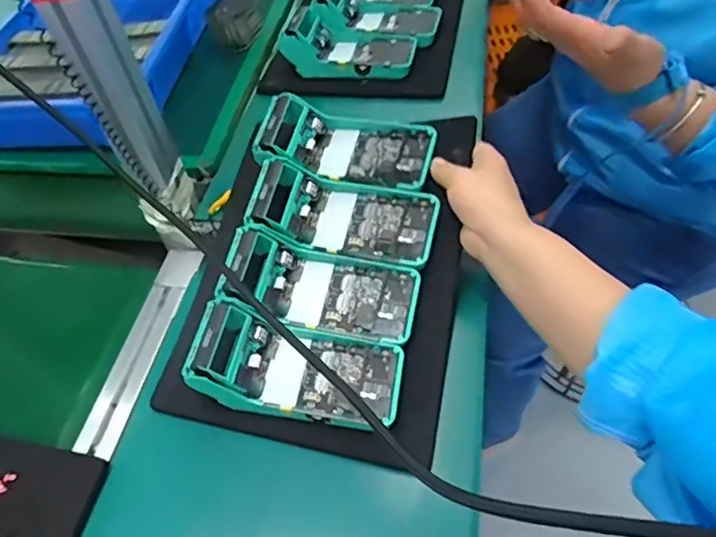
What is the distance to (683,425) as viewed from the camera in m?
0.33

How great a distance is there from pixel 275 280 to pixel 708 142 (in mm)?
391

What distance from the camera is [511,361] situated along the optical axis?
816 millimetres

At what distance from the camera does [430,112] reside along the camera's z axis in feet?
2.33

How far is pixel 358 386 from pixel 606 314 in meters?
0.20

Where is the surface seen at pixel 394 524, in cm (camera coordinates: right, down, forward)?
(2.7, 19.6, 42.2)

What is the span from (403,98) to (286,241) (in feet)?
1.02

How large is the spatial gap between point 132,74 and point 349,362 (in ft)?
1.02

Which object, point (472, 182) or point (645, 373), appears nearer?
point (645, 373)

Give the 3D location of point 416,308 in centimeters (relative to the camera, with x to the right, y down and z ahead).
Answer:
(5.0, 3.5, 48.8)

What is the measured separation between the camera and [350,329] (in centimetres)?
48.6

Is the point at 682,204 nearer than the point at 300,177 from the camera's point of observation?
No

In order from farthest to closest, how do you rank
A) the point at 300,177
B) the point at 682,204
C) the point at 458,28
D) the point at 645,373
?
the point at 458,28 → the point at 682,204 → the point at 300,177 → the point at 645,373

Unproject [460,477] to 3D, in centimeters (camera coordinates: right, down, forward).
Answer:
(8.0, 16.4, 43.9)

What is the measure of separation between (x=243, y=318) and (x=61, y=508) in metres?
0.21

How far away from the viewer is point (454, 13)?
79.4cm

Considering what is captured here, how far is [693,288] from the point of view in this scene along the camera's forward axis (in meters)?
0.82

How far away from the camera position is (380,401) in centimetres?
44.5

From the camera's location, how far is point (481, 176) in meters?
0.49

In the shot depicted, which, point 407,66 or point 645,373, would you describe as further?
point 407,66

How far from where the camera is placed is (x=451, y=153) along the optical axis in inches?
21.69

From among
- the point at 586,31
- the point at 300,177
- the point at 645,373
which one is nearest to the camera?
the point at 645,373

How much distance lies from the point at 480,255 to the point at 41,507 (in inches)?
16.65
